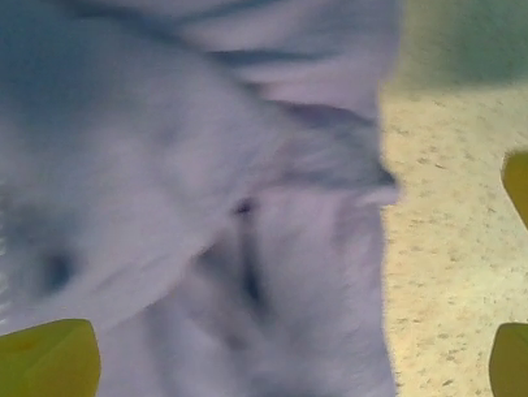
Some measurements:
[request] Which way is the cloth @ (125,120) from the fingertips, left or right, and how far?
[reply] left by 5.8 cm
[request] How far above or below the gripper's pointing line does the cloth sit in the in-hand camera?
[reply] up by 0.6 cm
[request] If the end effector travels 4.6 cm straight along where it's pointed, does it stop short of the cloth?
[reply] yes
